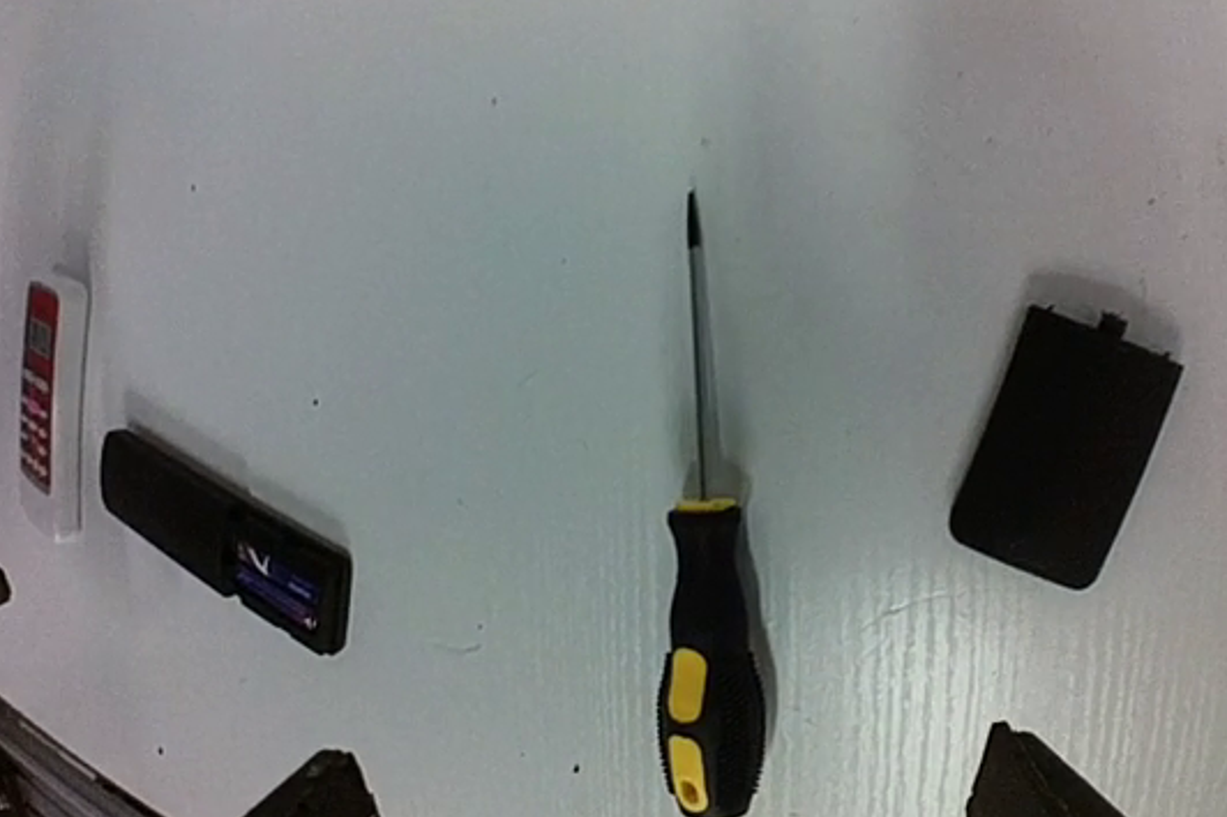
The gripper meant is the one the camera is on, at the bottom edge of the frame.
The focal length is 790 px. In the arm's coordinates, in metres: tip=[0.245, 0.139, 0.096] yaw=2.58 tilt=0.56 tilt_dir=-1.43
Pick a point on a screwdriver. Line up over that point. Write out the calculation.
Screwdriver: at (709, 628)
Going straight down, the gripper lands at: (825, 589)
Error right in the image ≈ -0.024 m
Error up in the image ≈ -0.007 m
Image right, in the arm's axes = (cos(yaw), sin(yaw)) = (cos(2.58), sin(2.58)) = (-0.846, 0.533)
Image up, in the arm's axes = (-sin(yaw), cos(yaw)) = (-0.533, -0.846)
Move = error right × image right + error up × image up = -0.024 × (-0.846, 0.533) + (-0.007) × (-0.533, -0.846) = (0.024, -0.007) m
Goal = tip + move = (0.245, 0.139) + (0.024, -0.007) = (0.269, 0.132) m
Distance to move = √(0.024² + (-0.007)²) = 0.025 m
Lined up before moving (within 0.02 m)? 0.025 ≥ 0.02, so no
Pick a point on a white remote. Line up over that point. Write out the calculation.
White remote: at (49, 407)
Going straight down, the gripper lands at: (825, 589)
Error right in the image ≈ -0.355 m
Error up in the image ≈ 0.044 m
Image right, in the arm's axes = (cos(yaw), sin(yaw)) = (cos(2.58), sin(2.58)) = (-0.846, 0.533)
Image up, in the arm's axes = (-sin(yaw), cos(yaw)) = (-0.533, -0.846)
Move = error right × image right + error up × image up = -0.355 × (-0.846, 0.533) + 0.044 × (-0.533, -0.846) = (0.277, -0.226) m
Goal = tip + move = (0.245, 0.139) + (0.277, -0.226) = (0.522, -0.087) m
Distance to move = √(0.277² + (-0.226)²) = 0.357 m
Lined up before moving (within 0.02 m)? 0.357 ≥ 0.02, so no
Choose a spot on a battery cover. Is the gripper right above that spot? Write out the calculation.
Battery cover: at (1069, 446)
Going straight down, the gripper lands at: (825, 589)
Error right in the image ≈ 0.057 m
Error up in the image ≈ 0.036 m
Image right, in the arm's axes = (cos(yaw), sin(yaw)) = (cos(2.58), sin(2.58)) = (-0.846, 0.533)
Image up, in the arm's axes = (-sin(yaw), cos(yaw)) = (-0.533, -0.846)
Move = error right × image right + error up × image up = 0.057 × (-0.846, 0.533) + 0.036 × (-0.533, -0.846) = (-0.067, 0.000) m
Goal = tip + move = (0.245, 0.139) + (-0.067, 0.000) = (0.178, 0.139) m
Distance to move = √((-0.067)² + 0.000²) = 0.067 m
Lined up (within 0.02 m)? 0.067 ≥ 0.02, so no
